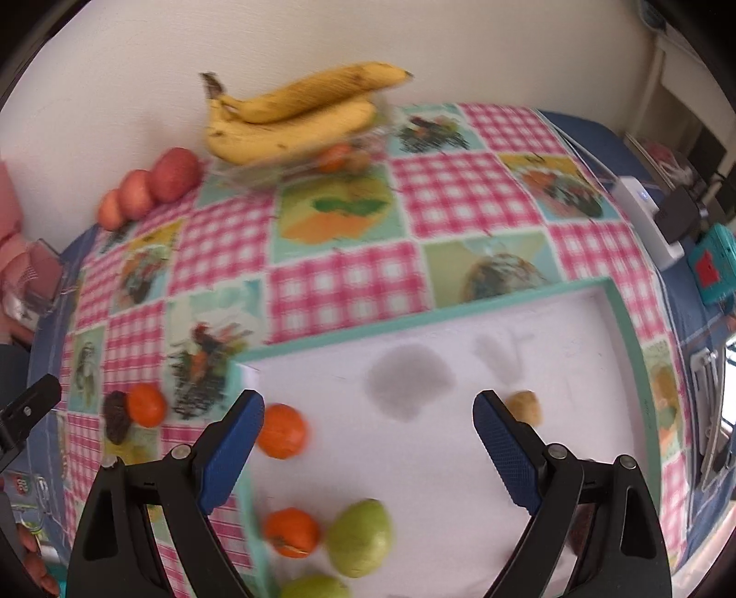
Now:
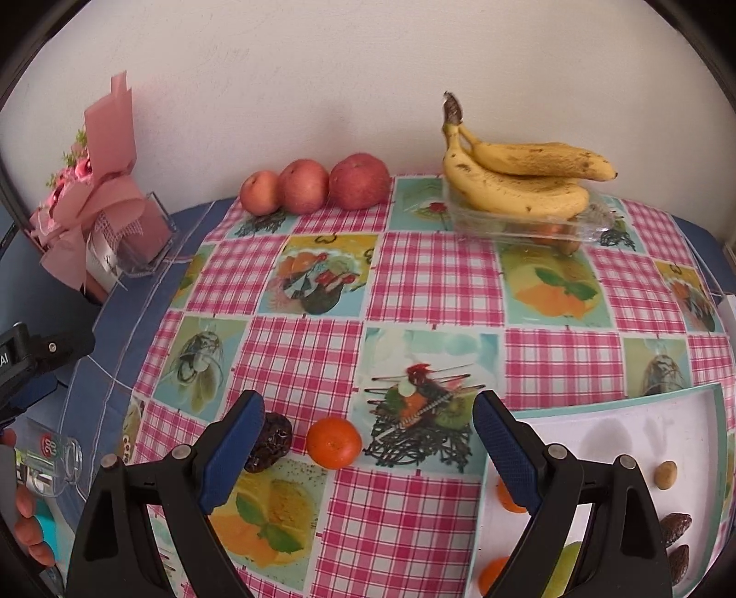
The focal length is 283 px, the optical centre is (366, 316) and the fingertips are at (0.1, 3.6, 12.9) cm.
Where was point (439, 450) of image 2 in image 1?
[218, 398]
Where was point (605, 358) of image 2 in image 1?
[394, 272]
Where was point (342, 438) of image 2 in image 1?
[146, 399]
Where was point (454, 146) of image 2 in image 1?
[213, 119]
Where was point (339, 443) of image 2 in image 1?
[144, 403]
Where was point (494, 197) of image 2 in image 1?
[244, 149]
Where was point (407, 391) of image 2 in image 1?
[193, 350]
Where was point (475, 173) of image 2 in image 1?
[227, 135]
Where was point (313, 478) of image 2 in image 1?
[150, 439]
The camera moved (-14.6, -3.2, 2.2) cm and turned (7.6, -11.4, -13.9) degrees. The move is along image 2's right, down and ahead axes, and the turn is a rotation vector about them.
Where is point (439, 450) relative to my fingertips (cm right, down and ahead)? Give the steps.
Match in image 1: (218, 398)
Lens distortion: too large to triangulate
Depth ≈ 18.6 cm
Right of the camera ≈ 5.3 cm
Down from the camera ≈ 9.8 cm
From the fingertips = (right, down, depth) - fingertips = (5.3, 9.8, 18.6) - (0.1, 3.6, 12.9) = (5.2, 6.2, 5.7) cm
Would closing now pinch that exact spot? no
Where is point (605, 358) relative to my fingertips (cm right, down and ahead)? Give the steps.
Match in image 1: (394, 272)
Lens distortion: too large to triangulate
Depth ≈ 18.1 cm
Right of the camera ≈ 21.1 cm
Down from the camera ≈ 3.7 cm
From the fingertips = (right, down, depth) - fingertips = (21.1, 3.7, 18.1) - (0.1, 3.6, 12.9) = (21.0, 0.1, 5.2) cm
Would closing now pinch that exact spot? no
